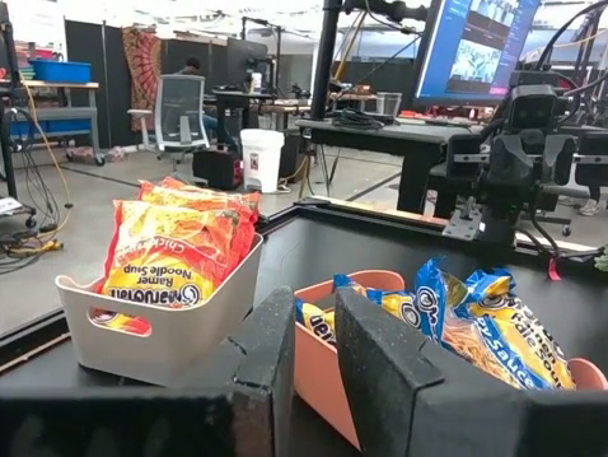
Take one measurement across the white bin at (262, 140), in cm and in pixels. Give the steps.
Physical size ≈ 39.4 cm
Edge pixels: (243, 159), (279, 163)
Size in pixels = √((279 − 243)² + (163 − 159)²) = 36 px
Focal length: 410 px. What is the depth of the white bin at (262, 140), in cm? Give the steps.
Depth = focal length × physical size / size in pixels = 410 × 39.4 / 36 = 448.7 cm
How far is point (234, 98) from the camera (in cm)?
440.1
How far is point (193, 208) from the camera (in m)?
0.416
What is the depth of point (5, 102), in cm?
281.3
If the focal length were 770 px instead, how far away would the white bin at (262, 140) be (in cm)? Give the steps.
Depth = focal length × physical size / size in pixels = 770 × 39.4 / 36 = 842.7 cm
